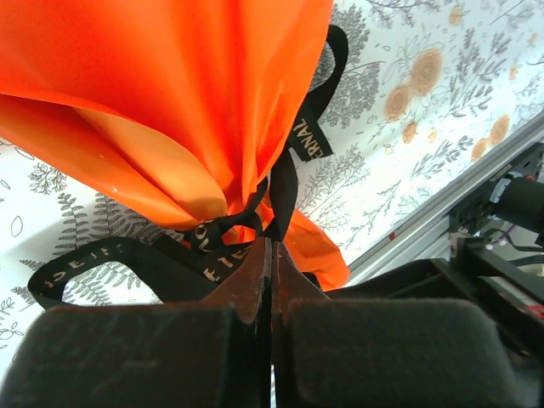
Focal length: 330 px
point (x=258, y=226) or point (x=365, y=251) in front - Point (x=258, y=226).
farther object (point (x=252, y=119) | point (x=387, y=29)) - Point (x=387, y=29).
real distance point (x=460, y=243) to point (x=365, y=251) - 16.2 cm.
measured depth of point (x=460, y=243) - 20.2 cm.
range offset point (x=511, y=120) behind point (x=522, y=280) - 25.5 cm.
